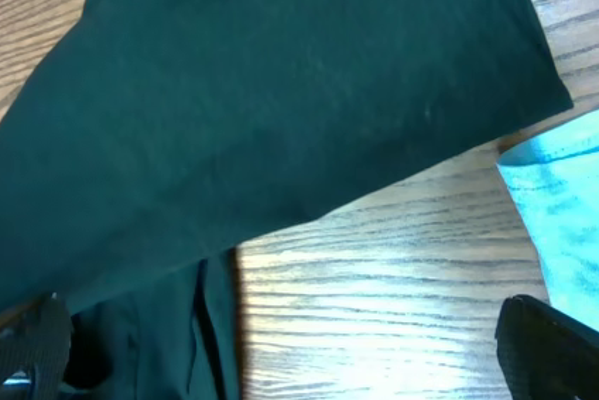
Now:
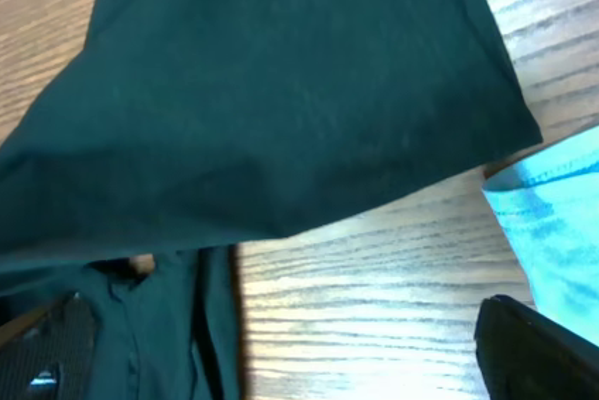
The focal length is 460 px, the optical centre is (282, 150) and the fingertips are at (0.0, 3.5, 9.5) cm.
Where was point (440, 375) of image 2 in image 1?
[442, 351]
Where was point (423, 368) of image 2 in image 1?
[425, 344]
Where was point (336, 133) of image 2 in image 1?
[353, 106]
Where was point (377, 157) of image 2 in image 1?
[398, 130]
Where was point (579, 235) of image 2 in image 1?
[594, 213]
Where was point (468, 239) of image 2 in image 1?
[477, 215]
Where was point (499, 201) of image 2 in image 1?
[514, 176]
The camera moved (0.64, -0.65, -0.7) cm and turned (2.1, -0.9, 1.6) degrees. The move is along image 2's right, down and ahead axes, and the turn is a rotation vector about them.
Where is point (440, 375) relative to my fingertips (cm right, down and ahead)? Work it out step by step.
In image 1: (442, 351)
Lens distortion: small
With the camera's turn undone = (442, 351) rotated by (-2.1, 0.9, -1.6) degrees = (459, 368)
Parallax in x = 459 - 440 = 19 px
Pixels from centre = 459 - 282 = 177 px
Depth = (focal length * move right - pixels from centre * move ahead) / parallax = (460 * 0.64 - 177 * (-0.7)) / 19 = (294.4 - (-123.9)) / 19 = 418.3 / 19 = 22.0 cm
Right of the camera = (x - centre x) * depth / focal length = (440 - 282) * 22.0 / 460 = 7.6 cm
Down from the camera = (y - centre y) * depth / focal length = (375 - 150) * 22.0 / 460 = 10.8 cm
From the fingertips = (right, down, depth) - fingertips = (7.6, 10.8, 22.0) - (0.0, 3.5, 9.5) = (7.6, 7.3, 12.5) cm
Between the fingers? no
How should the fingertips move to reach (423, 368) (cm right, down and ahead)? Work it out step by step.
In image 1: (425, 344)
Lens distortion: small
With the camera's turn undone = (425, 344) rotated by (-2.1, 0.9, -1.6) degrees = (441, 361)
Parallax in x = 441 - 423 = 18 px
Pixels from centre = 441 - 282 = 159 px
Depth = (focal length * move right - pixels from centre * move ahead) / parallax = (460 * 0.64 - 159 * (-0.7)) / 18 = (294.4 - (-111.3)) / 18 = 405.7 / 18 = 22.5 cm
Right of the camera = (x - centre x) * depth / focal length = (423 - 282) * 22.5 / 460 = 6.9 cm
Down from the camera = (y - centre y) * depth / focal length = (368 - 150) * 22.5 / 460 = 10.7 cm
From the fingertips = (right, down, depth) - fingertips = (6.9, 10.7, 22.5) - (0.0, 3.5, 9.5) = (6.9, 7.2, 13.0) cm
Between the fingers? no
